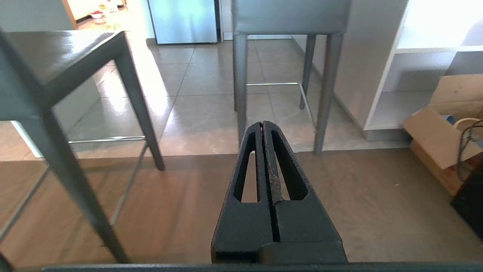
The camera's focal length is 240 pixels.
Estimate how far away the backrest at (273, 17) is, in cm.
78.8
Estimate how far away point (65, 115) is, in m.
1.298
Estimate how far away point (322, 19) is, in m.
0.803
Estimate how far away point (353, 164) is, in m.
1.096
